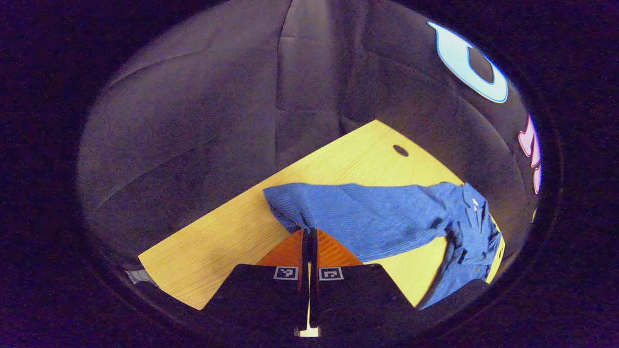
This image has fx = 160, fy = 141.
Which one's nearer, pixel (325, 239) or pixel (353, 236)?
pixel (325, 239)
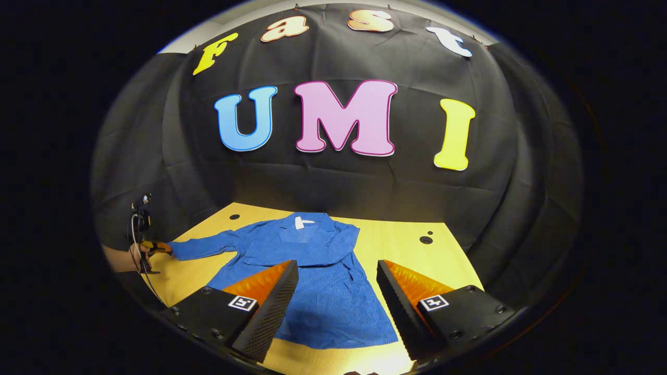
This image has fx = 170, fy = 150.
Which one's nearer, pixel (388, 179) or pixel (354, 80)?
pixel (354, 80)
